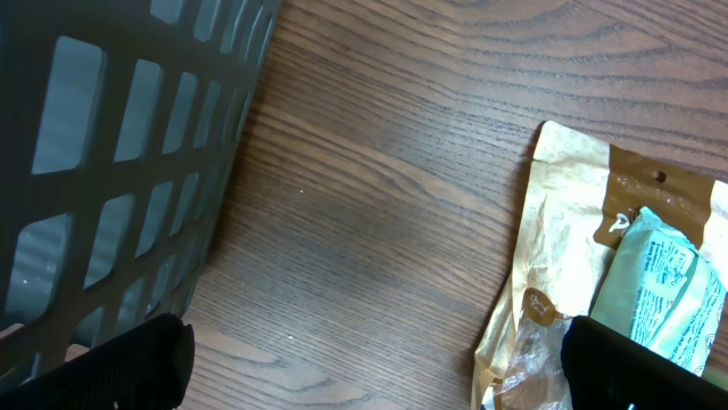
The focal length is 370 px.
From fingertips to the teal packet, what's the distance (cm)? Just the number.
Answer: 18.4
